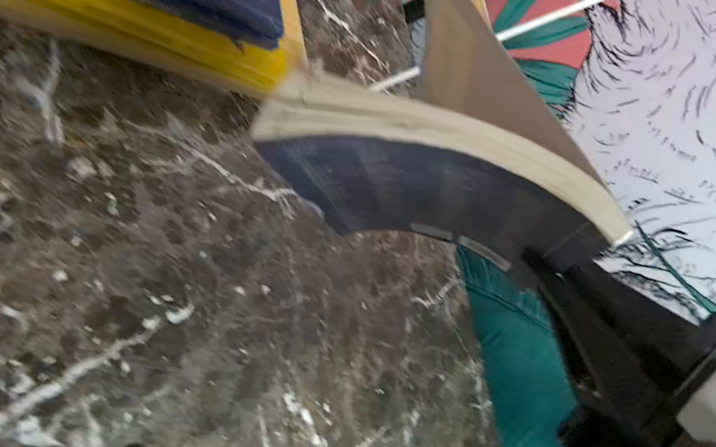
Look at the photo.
Relative to the camera, the spot at pixel column 583, row 406 sits at a depth of 26.0 cm.
The spot at pixel column 139, row 195 has a depth from the camera of 35.9 cm.
The spot at pixel column 617, row 148 is at a depth of 79.6 cm.
The range from the camera to the spot at pixel column 233, row 70 is 39.0 cm.
The spot at pixel column 315, row 264 appears at a camera distance of 50.8 cm.
In the real scene, the spot at pixel column 583, row 406 and the spot at pixel column 617, row 148 are separated by 64.2 cm, point to point.
The spot at pixel column 269, row 188 lies at roughly 47.4 cm from the camera.
